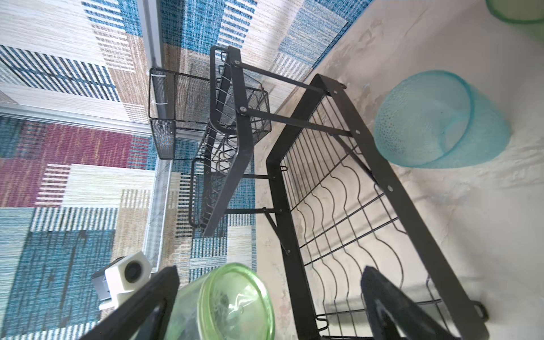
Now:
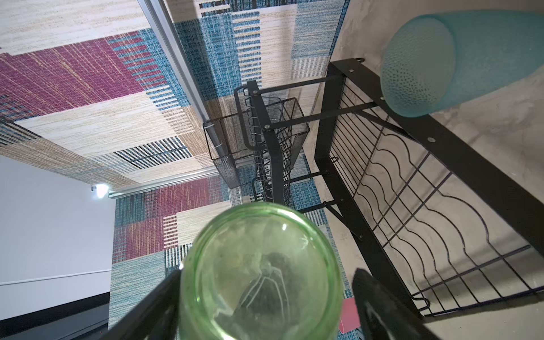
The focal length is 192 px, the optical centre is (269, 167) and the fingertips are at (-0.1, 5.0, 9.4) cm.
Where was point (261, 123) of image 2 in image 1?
[235, 102]
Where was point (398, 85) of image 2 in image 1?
[388, 129]
